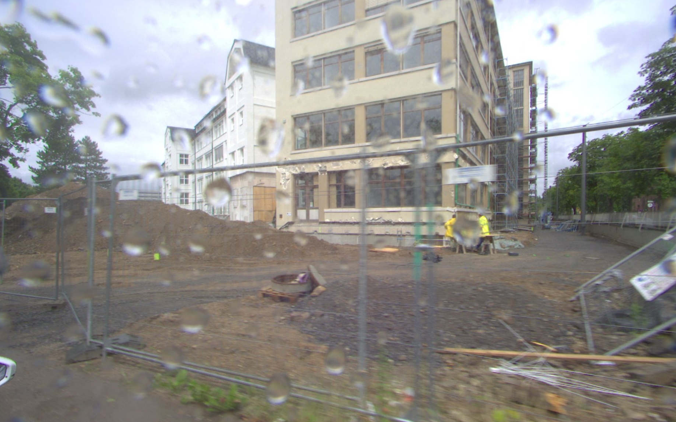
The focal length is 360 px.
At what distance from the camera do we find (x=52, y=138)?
18.2m

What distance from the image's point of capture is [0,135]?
649 inches

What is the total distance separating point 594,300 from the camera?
20.3 ft

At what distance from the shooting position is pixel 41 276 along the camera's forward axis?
31.0 ft

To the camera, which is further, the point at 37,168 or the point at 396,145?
the point at 37,168

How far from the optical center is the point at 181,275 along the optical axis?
10.3 meters

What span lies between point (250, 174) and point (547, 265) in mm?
31592

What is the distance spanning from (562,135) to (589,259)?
14.2 meters

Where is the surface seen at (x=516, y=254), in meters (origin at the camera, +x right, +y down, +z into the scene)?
(7.20, 1.69, 14.58)

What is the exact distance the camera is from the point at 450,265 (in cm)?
1221

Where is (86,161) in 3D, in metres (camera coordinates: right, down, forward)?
(-47.60, -9.06, 68.61)

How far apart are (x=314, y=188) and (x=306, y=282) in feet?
83.5

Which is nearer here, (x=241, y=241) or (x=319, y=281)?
(x=319, y=281)

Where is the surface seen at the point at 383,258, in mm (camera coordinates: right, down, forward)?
(1814, 1830, 14444)

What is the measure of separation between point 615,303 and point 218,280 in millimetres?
8318

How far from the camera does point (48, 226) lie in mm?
17508

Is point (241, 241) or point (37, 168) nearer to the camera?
point (241, 241)

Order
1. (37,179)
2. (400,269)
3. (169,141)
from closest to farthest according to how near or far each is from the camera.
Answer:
(400,269)
(37,179)
(169,141)

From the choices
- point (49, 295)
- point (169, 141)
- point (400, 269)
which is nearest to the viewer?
point (49, 295)

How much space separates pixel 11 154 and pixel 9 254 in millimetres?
9771

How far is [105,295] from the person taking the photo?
24.2 feet

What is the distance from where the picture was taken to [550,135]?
6.87ft

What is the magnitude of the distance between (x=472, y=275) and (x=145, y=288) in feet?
27.0
